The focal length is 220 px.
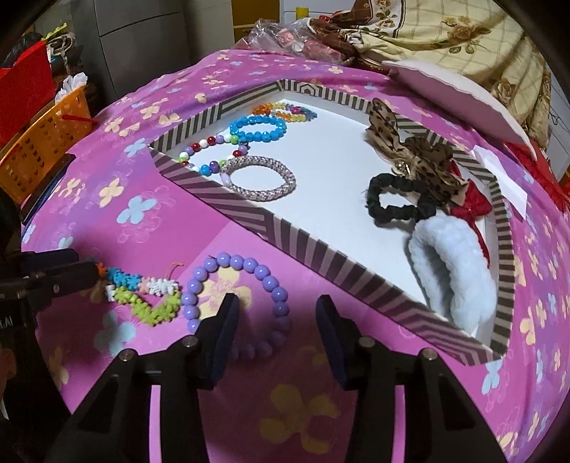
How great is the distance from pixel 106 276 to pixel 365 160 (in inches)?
10.22

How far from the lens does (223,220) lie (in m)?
0.17

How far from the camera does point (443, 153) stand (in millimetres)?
163

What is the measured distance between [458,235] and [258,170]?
170mm

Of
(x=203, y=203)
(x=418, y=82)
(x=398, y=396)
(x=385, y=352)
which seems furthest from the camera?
(x=418, y=82)

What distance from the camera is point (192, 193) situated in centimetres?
17.5

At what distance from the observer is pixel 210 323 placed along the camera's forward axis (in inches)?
3.57

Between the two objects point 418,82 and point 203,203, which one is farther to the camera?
point 418,82

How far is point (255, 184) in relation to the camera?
0.594ft

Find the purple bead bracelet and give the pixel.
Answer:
[248, 268]

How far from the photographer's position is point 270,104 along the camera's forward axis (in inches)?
10.34

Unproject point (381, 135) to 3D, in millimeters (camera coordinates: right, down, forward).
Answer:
(117, -118, 197)

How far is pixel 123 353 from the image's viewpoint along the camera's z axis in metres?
0.06

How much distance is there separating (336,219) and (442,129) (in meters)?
0.36

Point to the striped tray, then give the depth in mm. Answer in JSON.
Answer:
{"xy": [321, 246], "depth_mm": 108}

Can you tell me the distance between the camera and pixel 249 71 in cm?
41.9

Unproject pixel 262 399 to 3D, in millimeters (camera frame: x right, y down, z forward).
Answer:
(-7, 87, 99)

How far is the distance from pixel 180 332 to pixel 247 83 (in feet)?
1.23

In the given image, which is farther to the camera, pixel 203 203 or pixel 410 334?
pixel 203 203
